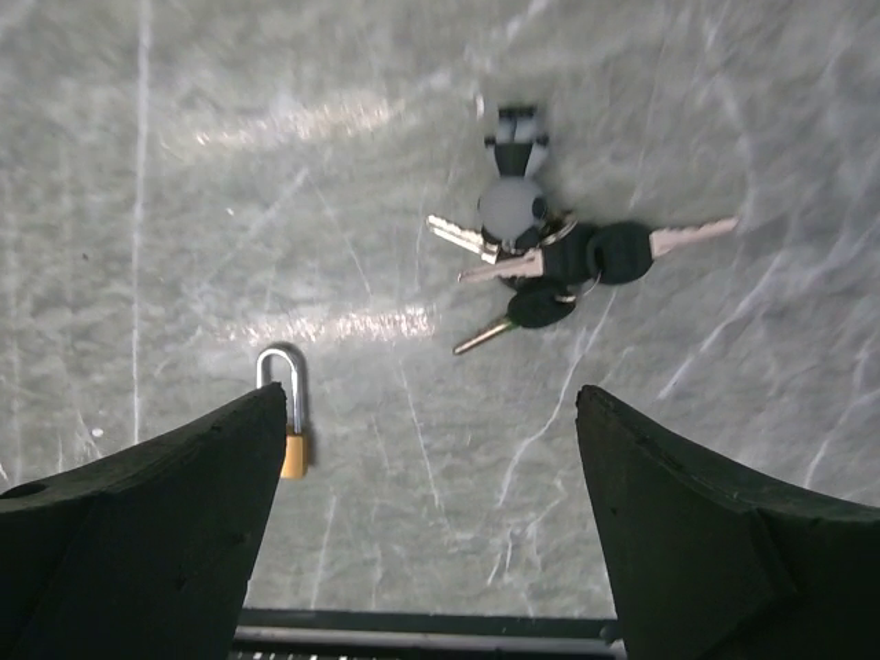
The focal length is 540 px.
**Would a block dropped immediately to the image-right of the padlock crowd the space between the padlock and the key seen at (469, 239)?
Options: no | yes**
yes

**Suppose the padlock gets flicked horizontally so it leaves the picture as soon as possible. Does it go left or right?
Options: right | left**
left

